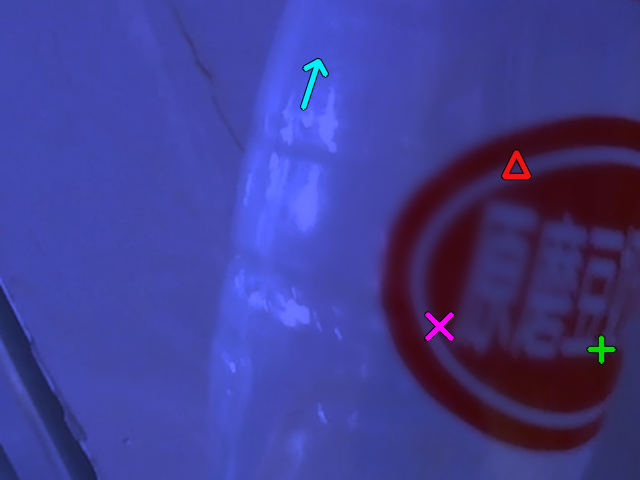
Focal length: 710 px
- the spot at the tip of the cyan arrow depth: 0.079 meters.
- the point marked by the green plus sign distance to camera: 0.074 meters.
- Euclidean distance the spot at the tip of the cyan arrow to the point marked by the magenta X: 0.031 meters.
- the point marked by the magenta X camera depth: 0.072 meters.
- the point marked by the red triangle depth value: 0.069 meters.
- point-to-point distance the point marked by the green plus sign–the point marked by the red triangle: 0.023 meters.
